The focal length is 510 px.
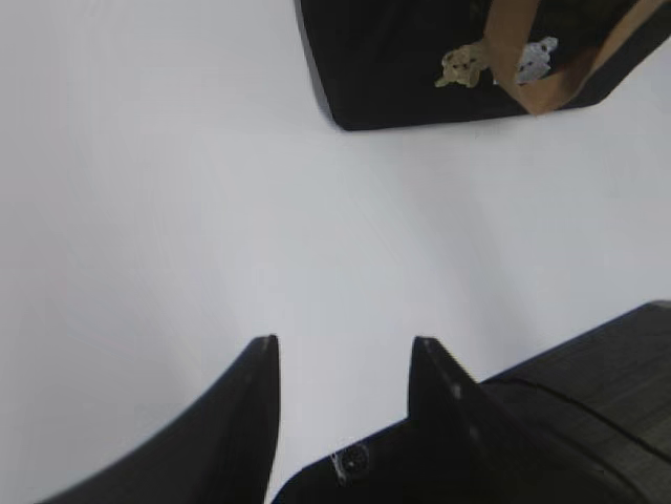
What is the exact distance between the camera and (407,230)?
374 millimetres

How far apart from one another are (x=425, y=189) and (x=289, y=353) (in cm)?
15.8

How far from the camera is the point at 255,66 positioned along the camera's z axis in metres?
0.384

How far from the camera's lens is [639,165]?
44.3 cm

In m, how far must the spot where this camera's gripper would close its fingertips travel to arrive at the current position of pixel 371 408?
0.222

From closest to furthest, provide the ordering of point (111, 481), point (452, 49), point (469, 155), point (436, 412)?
point (111, 481) → point (436, 412) → point (452, 49) → point (469, 155)

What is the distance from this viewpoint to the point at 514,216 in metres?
0.400

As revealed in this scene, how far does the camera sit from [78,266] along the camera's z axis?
0.314 metres

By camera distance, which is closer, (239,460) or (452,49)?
(239,460)

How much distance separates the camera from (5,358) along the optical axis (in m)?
0.291

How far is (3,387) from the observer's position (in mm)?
286

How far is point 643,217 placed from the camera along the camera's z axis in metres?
0.427

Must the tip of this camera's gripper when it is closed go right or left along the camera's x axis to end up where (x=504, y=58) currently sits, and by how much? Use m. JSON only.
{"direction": "right", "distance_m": 0.101}

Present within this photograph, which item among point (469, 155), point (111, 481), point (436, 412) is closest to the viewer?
point (111, 481)

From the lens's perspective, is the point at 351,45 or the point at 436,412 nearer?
the point at 436,412

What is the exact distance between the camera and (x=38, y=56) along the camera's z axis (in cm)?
34.5

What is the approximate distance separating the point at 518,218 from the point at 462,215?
4.7cm

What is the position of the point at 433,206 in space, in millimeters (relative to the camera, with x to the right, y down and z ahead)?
(73, -21, 385)

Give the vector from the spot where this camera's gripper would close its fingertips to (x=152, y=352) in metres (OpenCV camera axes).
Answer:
(-0.112, 0.035, 0.190)

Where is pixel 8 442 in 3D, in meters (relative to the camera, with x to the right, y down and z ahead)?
(-0.176, 0.111, 0.279)

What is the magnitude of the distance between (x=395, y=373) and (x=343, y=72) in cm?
20.1

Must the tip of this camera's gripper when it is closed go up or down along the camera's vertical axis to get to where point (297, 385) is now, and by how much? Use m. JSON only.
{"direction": "down", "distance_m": 0.059}

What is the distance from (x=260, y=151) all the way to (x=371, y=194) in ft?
0.280

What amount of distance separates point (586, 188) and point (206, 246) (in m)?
0.305

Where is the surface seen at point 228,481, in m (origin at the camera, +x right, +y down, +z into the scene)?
(-0.015, 0.034, 0.071)

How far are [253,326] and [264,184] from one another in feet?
0.322

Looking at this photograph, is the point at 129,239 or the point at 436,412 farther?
the point at 129,239
